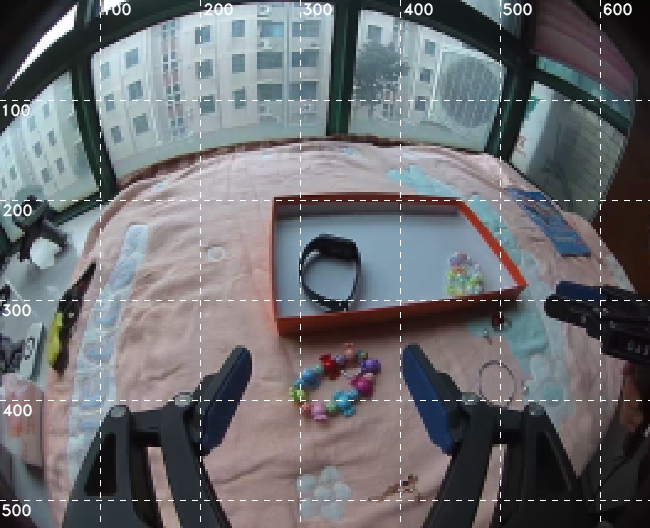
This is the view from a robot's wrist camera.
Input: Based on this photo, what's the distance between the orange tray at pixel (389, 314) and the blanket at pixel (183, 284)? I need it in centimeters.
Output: About 22.4 cm
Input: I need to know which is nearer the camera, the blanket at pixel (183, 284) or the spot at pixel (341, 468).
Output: The spot at pixel (341, 468)
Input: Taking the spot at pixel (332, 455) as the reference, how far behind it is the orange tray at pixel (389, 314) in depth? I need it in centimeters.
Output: About 6.5 cm
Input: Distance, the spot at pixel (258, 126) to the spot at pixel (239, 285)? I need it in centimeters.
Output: About 44.9 cm
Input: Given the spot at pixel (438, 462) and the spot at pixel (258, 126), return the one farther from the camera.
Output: The spot at pixel (258, 126)
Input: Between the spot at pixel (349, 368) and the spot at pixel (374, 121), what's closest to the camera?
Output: The spot at pixel (349, 368)
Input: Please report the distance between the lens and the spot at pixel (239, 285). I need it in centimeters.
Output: About 25.6 cm
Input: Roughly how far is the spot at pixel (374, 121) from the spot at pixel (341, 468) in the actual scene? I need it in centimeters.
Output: About 70.4 cm
